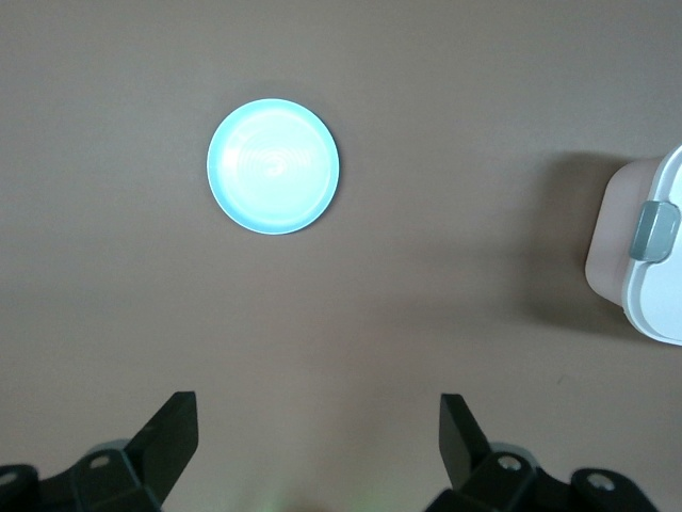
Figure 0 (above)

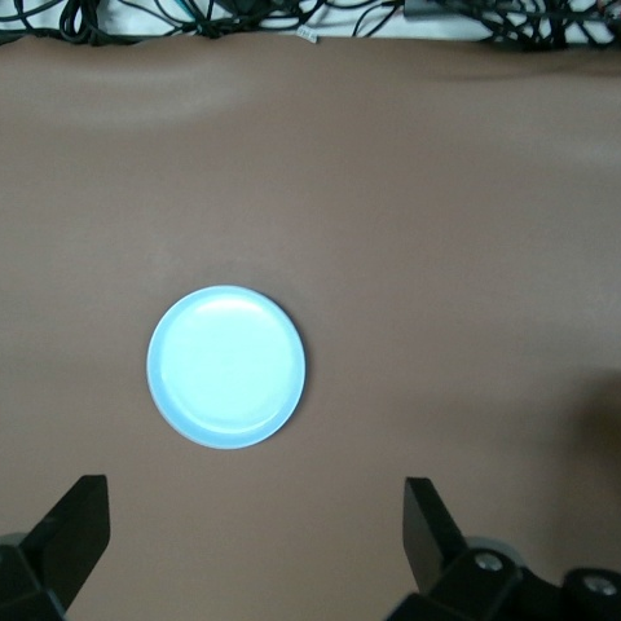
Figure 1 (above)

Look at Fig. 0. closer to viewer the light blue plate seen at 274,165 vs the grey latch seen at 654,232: The grey latch.
